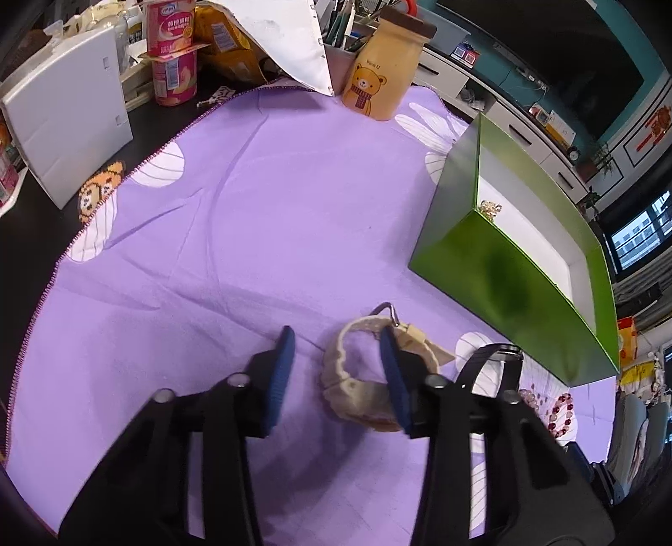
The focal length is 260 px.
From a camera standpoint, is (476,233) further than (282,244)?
No

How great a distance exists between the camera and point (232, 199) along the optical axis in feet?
0.537

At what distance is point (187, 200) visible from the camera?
0.152 meters

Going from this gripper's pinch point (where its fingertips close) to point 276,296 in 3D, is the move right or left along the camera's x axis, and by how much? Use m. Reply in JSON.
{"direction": "left", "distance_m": 0.034}

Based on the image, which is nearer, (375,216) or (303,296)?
(303,296)

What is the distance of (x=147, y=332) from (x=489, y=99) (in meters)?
1.994

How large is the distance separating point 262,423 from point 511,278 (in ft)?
0.517

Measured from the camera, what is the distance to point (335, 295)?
0.157 m

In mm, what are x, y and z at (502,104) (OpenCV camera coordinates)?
(1106, -1070, 1191)

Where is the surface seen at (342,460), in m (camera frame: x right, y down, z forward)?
(0.003, 0.107, 0.113)

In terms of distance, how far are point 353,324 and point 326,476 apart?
3.55 inches

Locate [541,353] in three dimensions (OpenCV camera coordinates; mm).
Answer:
(190, 80, 172)

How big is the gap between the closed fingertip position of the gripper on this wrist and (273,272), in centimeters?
5.2

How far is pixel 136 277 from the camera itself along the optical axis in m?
0.120

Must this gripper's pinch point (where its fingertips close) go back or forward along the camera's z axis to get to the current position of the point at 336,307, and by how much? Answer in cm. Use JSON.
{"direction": "forward", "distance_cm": 2.3}

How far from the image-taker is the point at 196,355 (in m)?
0.116

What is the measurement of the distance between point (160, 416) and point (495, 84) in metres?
2.236

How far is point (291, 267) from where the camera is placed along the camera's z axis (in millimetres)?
155

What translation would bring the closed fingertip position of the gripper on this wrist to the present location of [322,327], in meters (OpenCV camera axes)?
(-0.007, 0.000, 0.015)

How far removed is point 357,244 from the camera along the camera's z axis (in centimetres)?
17.8

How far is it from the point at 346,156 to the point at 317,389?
0.189 m

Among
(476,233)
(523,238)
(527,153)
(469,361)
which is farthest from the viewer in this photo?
(523,238)

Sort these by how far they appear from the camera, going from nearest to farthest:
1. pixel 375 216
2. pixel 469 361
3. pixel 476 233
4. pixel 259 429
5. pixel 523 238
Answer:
pixel 259 429 → pixel 476 233 → pixel 469 361 → pixel 375 216 → pixel 523 238

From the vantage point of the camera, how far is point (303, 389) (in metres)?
0.126

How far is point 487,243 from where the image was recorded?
0.130 m

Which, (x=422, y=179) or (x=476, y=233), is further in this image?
(x=422, y=179)

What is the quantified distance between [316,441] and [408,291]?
0.114 m
